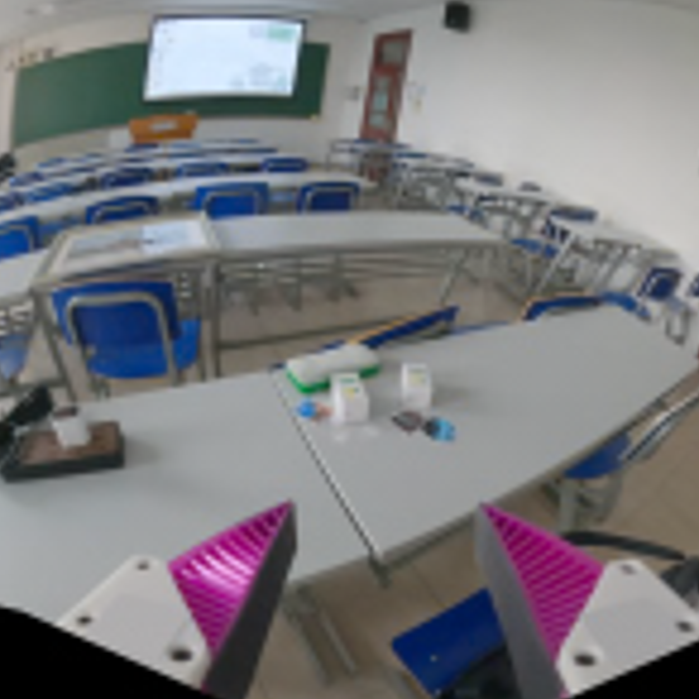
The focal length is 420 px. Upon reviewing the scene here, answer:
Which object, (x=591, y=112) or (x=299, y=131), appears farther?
(x=299, y=131)

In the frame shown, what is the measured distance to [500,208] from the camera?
3556 mm

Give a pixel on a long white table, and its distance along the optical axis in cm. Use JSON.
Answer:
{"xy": [217, 490], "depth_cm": 51.6}

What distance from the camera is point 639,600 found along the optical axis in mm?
66

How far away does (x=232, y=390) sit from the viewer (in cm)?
69.3

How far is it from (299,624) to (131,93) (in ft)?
23.077

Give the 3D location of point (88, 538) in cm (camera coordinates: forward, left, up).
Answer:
(40.7, 33.7, -23.3)

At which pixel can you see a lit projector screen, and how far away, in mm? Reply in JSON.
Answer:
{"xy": [227, 55], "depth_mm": 5330}

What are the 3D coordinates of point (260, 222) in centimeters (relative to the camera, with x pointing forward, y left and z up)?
(151.5, 34.2, 47.7)

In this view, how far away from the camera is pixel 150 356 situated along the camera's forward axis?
1289 mm

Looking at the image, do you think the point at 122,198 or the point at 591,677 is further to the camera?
the point at 122,198

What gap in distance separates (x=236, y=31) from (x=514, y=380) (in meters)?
7.175

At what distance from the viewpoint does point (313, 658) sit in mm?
899

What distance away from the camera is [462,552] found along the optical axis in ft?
4.186

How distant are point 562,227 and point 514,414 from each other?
2.349m

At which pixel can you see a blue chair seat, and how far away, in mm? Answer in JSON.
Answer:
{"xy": [457, 663], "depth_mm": 604}

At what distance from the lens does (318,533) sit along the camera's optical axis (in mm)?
479

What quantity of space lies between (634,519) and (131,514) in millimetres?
1876

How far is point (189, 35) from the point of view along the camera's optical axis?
4.803 m

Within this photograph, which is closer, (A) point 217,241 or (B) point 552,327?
(B) point 552,327
